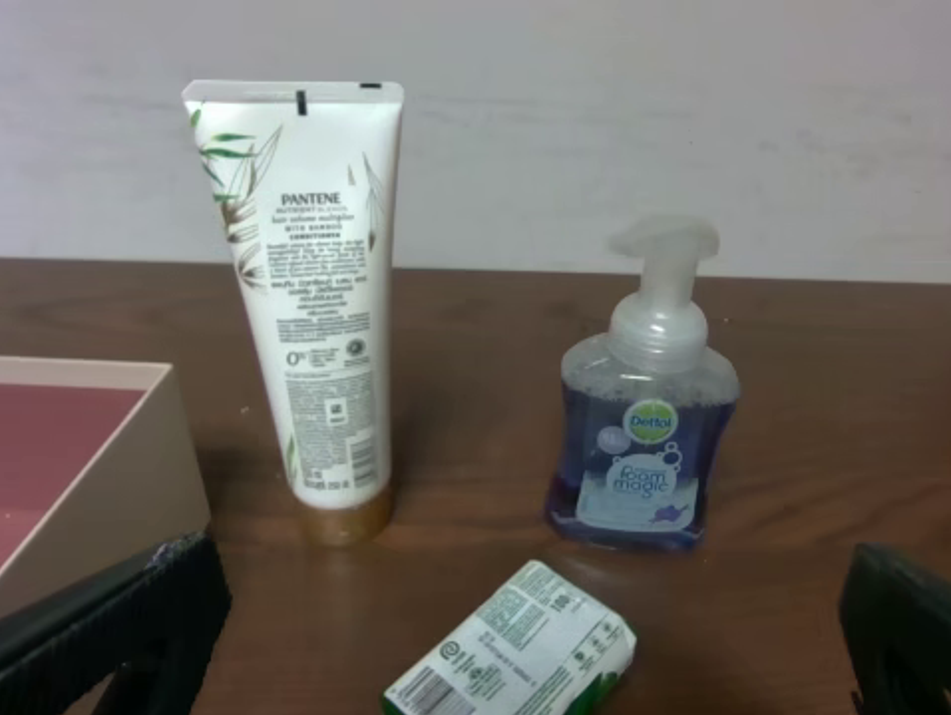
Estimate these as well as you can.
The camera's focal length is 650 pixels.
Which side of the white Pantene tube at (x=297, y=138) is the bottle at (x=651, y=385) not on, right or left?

Left

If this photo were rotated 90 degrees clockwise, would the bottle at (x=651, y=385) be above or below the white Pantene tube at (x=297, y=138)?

Below

